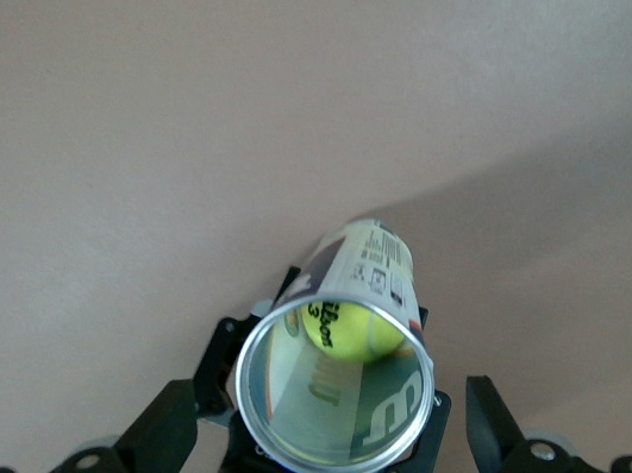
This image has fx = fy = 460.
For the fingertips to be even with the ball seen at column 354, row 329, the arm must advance 8 centimetres.
